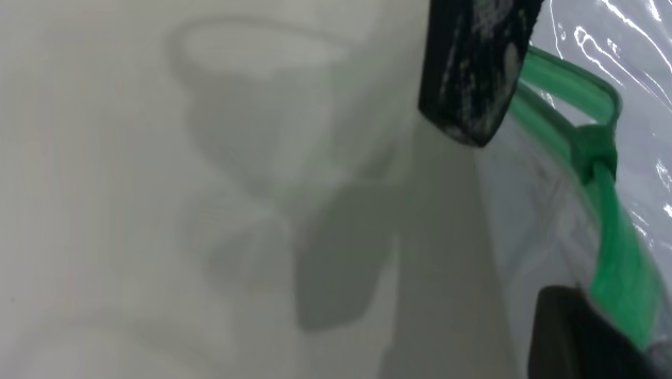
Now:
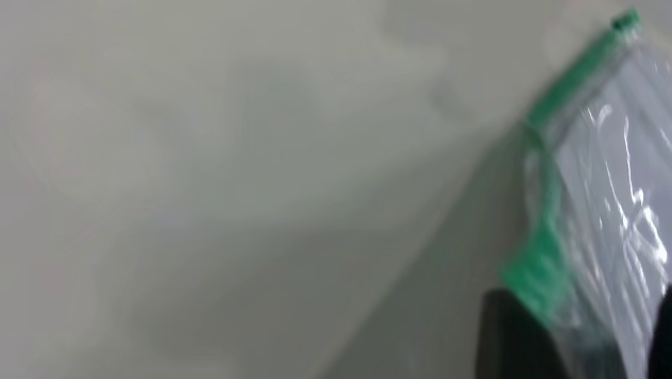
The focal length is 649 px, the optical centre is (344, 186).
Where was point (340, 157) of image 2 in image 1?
[223, 160]
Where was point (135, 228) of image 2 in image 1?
[28, 325]
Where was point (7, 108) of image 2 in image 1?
out of view
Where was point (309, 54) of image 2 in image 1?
[159, 66]
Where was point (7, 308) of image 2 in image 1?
out of view
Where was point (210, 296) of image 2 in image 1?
[122, 362]
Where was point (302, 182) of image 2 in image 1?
[189, 205]
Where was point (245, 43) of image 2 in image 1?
[87, 83]
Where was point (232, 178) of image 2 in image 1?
[113, 232]
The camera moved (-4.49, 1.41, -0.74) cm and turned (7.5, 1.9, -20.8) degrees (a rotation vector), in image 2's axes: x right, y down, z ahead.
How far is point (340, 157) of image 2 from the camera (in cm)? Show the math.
Same point in image 1: (223, 160)
Lens distortion: small
Corrected for the turn = (223, 160) rotated by (-7.5, -1.9, 20.8) degrees = (203, 198)
Parallax in x = 203 − 340 = -137 px
Pixels from centre = 203 − 344 = -141 px
Depth = (focal length × move right − pixels from centre × move ahead) / parallax = (649 × (-4.49) − (-141) × (-0.74)) / (-137) = (-2914.01 − 104.34) / (-137) = -3018.35 / (-137) = 22.0 cm
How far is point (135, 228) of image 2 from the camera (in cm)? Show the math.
Same point in image 1: (28, 325)
Lens distortion: small
Corrected for the turn = (28, 325) rotated by (-7.5, -1.9, 20.8) degrees = (-53, 285)
Parallax in x = -53 − 135 = -188 px
Pixels from centre = -53 − 344 = -397 px
Depth = (focal length × move right − pixels from centre × move ahead) / parallax = (649 × (-4.49) − (-397) × (-0.74)) / (-188) = (-2914.01 − 293.78) / (-188) = -3207.79 / (-188) = 17.1 cm
